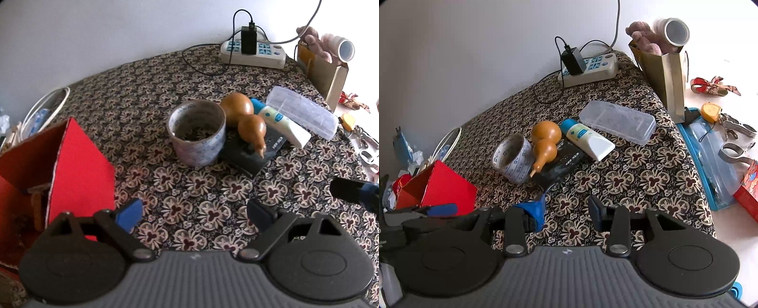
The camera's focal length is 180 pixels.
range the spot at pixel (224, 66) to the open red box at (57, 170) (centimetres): 42.6
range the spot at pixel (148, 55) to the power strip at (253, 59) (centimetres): 33.0
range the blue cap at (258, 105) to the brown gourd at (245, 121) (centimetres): 8.2
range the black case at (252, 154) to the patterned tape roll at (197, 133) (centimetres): 10.4
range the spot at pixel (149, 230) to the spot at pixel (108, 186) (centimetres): 9.2
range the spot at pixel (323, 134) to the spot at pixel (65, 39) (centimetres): 75.0
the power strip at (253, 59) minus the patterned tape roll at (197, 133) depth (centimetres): 7.9
